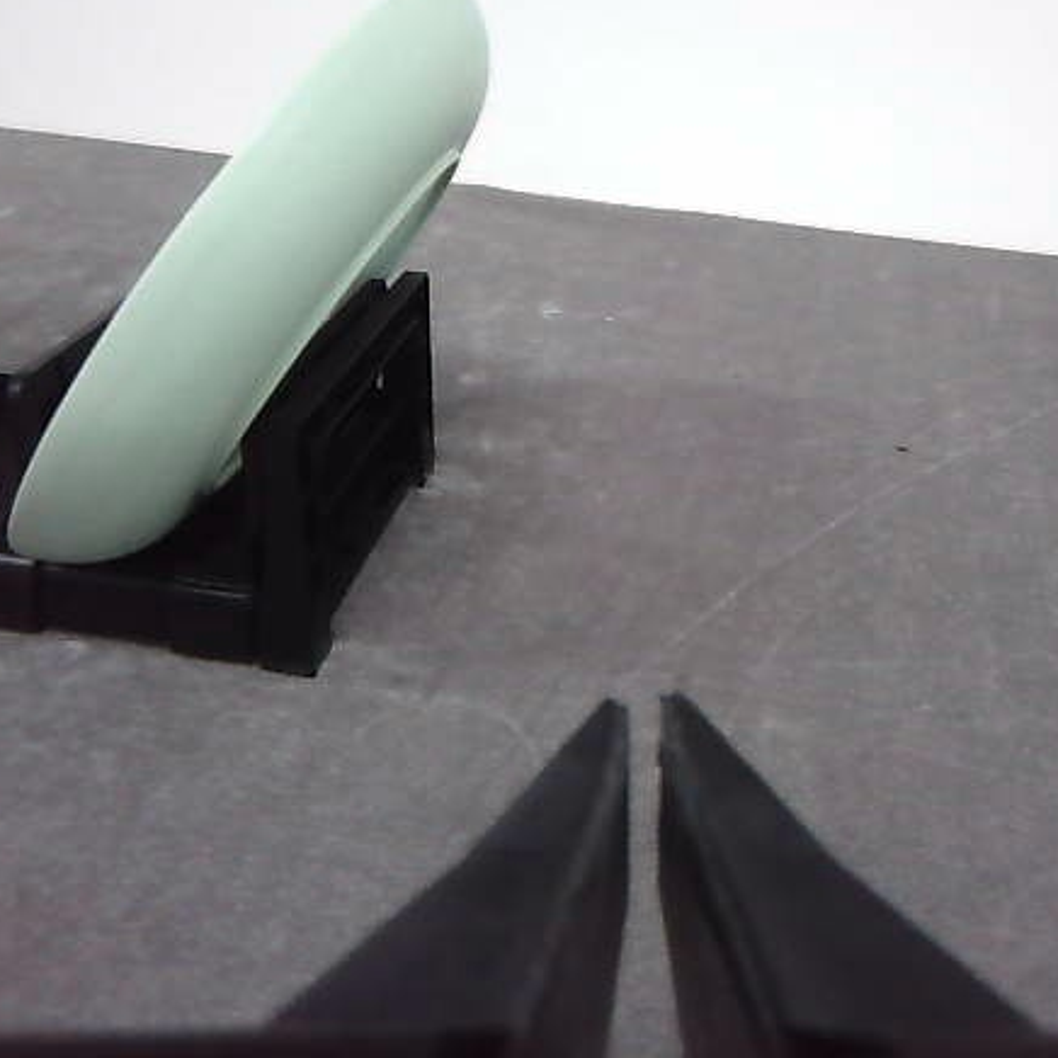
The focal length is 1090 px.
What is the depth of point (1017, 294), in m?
0.62
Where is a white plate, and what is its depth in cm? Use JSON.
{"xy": [316, 209], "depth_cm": 23.2}
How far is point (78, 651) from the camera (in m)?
0.31
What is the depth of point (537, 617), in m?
0.34
